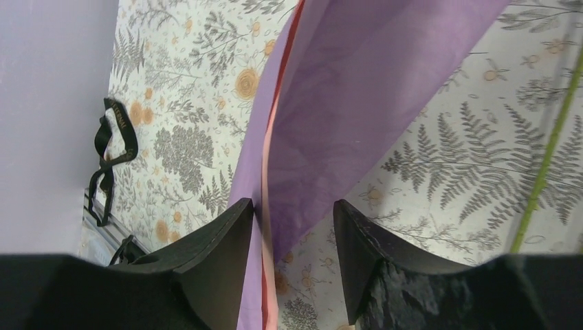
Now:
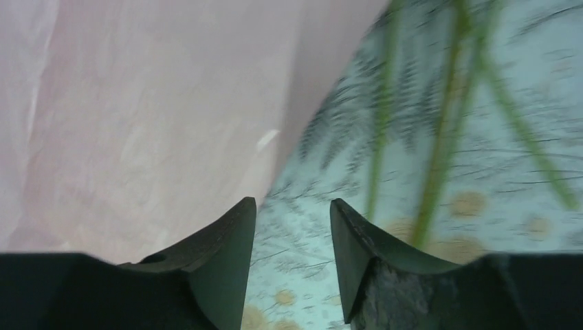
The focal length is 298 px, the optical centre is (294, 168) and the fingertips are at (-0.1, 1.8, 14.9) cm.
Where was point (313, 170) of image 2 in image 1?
[450, 217]
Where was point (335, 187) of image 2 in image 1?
[471, 237]
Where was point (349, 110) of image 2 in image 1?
[500, 170]
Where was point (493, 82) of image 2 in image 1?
out of view
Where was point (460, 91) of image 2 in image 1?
out of view
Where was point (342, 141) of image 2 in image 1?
[486, 196]
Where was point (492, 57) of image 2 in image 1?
out of view
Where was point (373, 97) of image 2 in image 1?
[528, 163]
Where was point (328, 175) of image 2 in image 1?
[465, 225]
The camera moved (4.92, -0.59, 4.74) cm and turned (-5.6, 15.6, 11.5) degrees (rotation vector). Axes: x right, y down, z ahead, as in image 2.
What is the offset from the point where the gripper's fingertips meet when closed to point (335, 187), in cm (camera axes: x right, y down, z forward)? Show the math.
Match in image 1: (471, 237)
Lens distortion: small
Corrected for the turn = (471, 237) rotated by (5.6, -15.6, -11.5) degrees = (379, 177)
Parallax in x = 379 - 335 = 44 px
Pixels from centre = 379 - 294 = 85 px
Depth = (focal length × move right - pixels from centre × move ahead) / parallax = (298 × 4.92 - 85 × 4.74) / 44 = (1466.16 - 402.9) / 44 = 1063.26 / 44 = 24.2 cm
Right of the camera = (x - centre x) × depth / focal length = (335 - 294) × 24.2 / 298 = 3.3 cm
Down from the camera = (y - centre y) × depth / focal length = (187 - 168) × 24.2 / 298 = 1.5 cm
Offset = (right, down, depth) - fingertips = (3.3, 1.5, 24.2) - (-0.1, 1.8, 14.9) = (3.4, -0.3, 9.3) cm
Would closing now pinch that exact spot? no
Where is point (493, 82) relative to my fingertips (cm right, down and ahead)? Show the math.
Match in image 1: out of view, so can't triangulate
Depth ≈ 18.5 cm
Right of the camera ≈ 12.5 cm
Down from the camera ≈ -5.4 cm
Offset = (right, down, depth) - fingertips = (12.5, -5.4, 18.5) - (-0.1, 1.8, 14.9) = (12.6, -7.2, 3.6) cm
Would closing now pinch that exact spot? no
